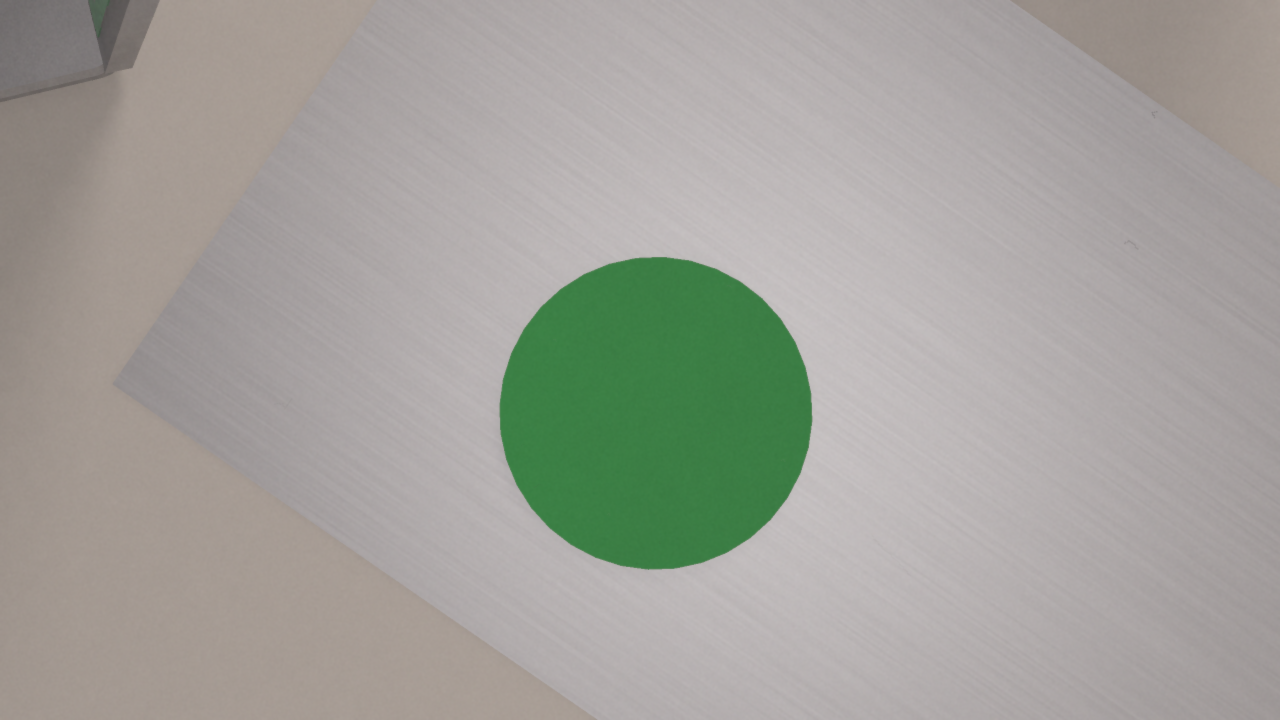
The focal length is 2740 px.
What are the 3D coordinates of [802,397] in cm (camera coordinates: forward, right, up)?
(79.0, 4.7, -1.1)

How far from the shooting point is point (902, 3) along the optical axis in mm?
792

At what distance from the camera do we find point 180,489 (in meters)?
0.795

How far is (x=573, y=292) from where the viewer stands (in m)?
0.790

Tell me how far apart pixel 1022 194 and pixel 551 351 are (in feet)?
0.471

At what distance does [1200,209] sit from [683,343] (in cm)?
15.5

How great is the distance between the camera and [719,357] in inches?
31.11

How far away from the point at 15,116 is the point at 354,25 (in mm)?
102

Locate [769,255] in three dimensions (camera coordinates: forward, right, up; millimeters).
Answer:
(794, 37, 30)

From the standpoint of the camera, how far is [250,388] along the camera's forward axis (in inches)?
31.28

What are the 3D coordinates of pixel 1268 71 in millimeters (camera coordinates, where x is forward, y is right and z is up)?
(793, 182, 83)

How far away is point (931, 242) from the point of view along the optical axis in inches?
31.24

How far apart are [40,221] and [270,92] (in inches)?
3.01

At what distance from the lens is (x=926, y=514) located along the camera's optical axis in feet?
2.608

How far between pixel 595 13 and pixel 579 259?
0.233 ft

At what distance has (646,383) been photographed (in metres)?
0.790

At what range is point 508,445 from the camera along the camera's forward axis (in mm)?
791

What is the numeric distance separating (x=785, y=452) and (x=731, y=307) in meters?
0.045
